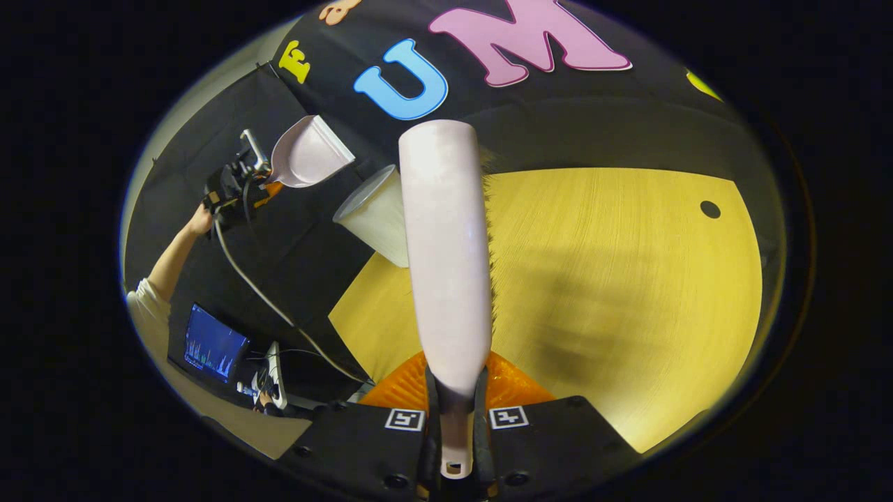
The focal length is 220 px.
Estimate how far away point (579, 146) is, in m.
0.427
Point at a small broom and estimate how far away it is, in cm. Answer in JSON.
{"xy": [446, 251], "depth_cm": 9.1}
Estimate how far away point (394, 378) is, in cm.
9.5
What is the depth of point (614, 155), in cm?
37.8
